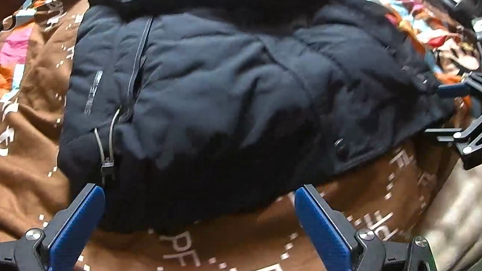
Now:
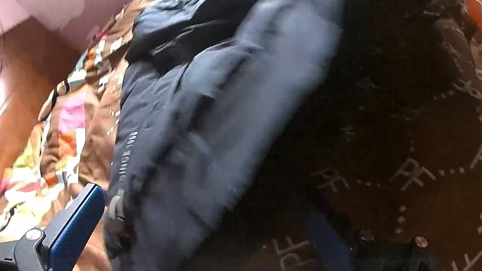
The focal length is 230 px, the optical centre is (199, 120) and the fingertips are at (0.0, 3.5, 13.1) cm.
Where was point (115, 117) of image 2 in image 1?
[66, 52]
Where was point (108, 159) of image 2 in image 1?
[54, 90]
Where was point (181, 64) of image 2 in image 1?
[144, 18]
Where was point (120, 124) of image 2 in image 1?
[77, 59]
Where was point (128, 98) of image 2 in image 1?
[86, 36]
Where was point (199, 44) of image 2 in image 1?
[165, 5]
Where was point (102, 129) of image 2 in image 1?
[51, 62]
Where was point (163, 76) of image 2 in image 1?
[127, 24]
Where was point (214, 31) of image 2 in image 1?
out of view
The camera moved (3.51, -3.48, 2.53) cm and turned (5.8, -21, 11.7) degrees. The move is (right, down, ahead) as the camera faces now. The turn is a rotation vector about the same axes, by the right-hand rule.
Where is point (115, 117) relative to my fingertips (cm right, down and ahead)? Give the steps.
Match in image 1: (66, 52)
Lens distortion: too large to triangulate
Depth by eye ≈ 34.4 cm
Right of the camera ≈ -13.2 cm
Down from the camera ≈ -0.5 cm
Offset = (right, down, depth) − fingertips = (-13.2, -0.5, 34.4) − (0.0, 3.5, 13.1) = (-13.2, -4.0, 21.3) cm
Is that point where the fingertips would close? no
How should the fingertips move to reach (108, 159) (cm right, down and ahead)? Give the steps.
Match in image 1: (54, 90)
Lens distortion: too large to triangulate
Depth by eye ≈ 30.7 cm
Right of the camera ≈ -12.9 cm
Down from the camera ≈ 5.4 cm
Offset = (right, down, depth) − fingertips = (-12.9, 5.4, 30.7) − (0.0, 3.5, 13.1) = (-12.9, 1.9, 17.6) cm
Is that point where the fingertips would close? no
